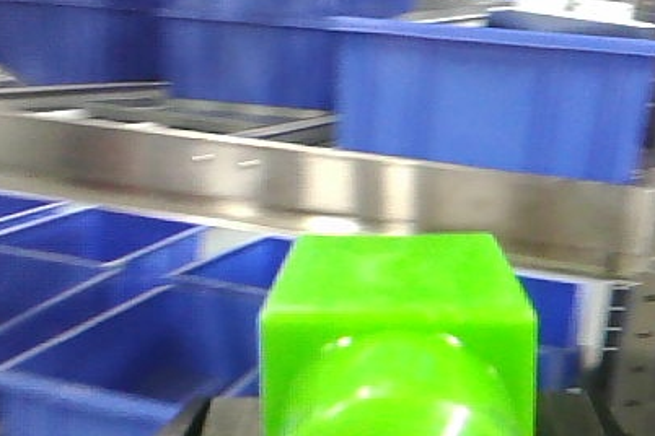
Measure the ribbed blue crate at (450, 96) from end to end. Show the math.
True size: about 33.0 cm
Edges: (339, 88), (647, 112)
Size in the image = sqrt((647 - 339)^2 + (112 - 88)^2) = 309 px
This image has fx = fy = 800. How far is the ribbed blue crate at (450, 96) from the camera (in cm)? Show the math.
Distance = focal length * true size / size in the image = 800 * 33.0 / 309 = 85.4 cm
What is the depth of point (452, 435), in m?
0.08
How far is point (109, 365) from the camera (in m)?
1.41
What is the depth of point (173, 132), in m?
0.94
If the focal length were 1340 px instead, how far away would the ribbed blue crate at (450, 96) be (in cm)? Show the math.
Distance = focal length * true size / size in the image = 1340 * 33.0 / 309 = 143.1 cm
